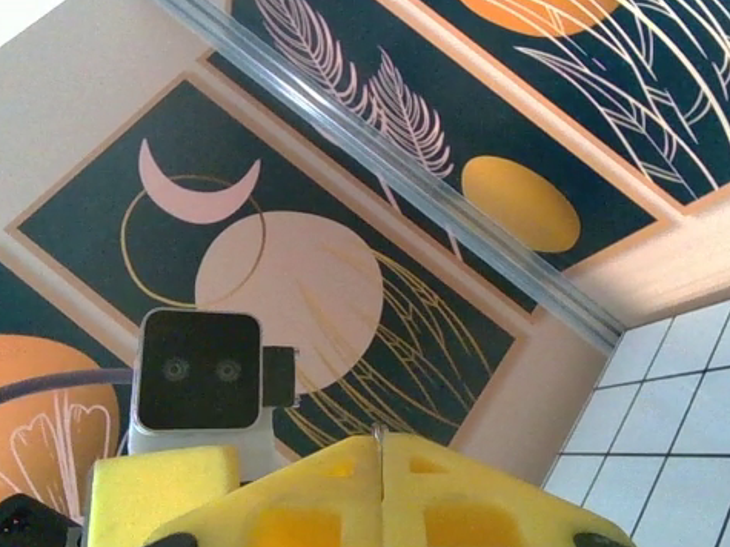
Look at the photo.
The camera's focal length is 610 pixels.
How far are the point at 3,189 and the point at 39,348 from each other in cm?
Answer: 21.3
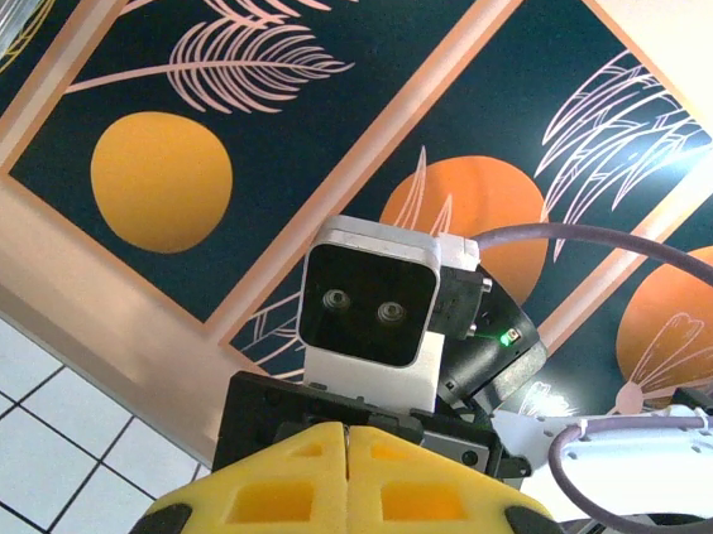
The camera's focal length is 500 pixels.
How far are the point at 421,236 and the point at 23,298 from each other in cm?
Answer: 66.7
